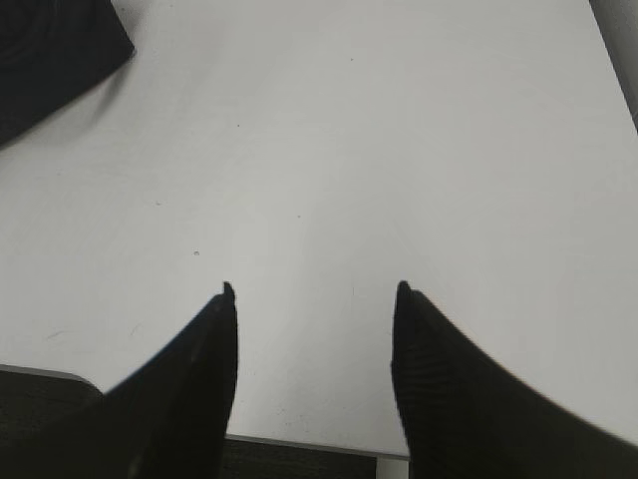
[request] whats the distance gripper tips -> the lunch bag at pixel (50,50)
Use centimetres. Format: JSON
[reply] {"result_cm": 39.1}
